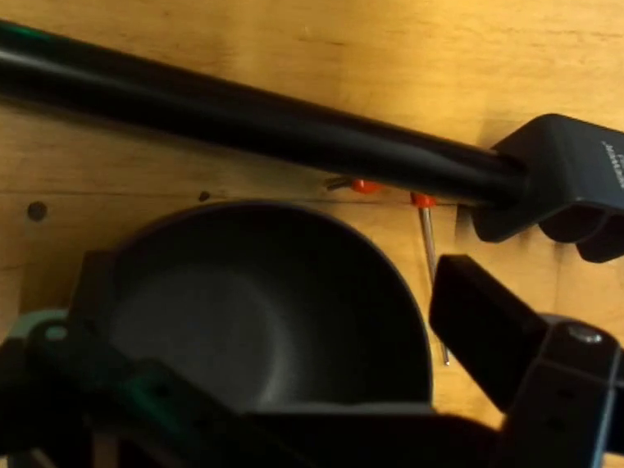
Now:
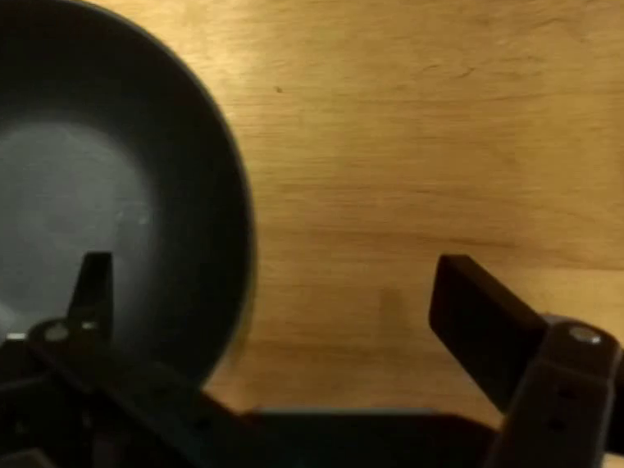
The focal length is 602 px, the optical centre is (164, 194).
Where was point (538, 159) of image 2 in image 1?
hidden
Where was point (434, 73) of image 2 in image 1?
hidden
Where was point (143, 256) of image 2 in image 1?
out of view
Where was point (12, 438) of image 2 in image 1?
on the gripper
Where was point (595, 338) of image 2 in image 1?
on the gripper
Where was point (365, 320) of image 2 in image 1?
out of view
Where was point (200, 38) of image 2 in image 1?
out of view
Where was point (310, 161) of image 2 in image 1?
out of view
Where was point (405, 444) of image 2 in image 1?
on the gripper
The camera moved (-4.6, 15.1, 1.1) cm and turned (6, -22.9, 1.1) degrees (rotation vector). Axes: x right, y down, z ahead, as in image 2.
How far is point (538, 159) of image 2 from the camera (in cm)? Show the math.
In image 1: hidden, so can't triangulate
Depth ≈ 24.7 cm
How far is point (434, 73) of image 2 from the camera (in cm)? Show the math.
In image 1: hidden, so can't triangulate
Depth ≈ 25.3 cm
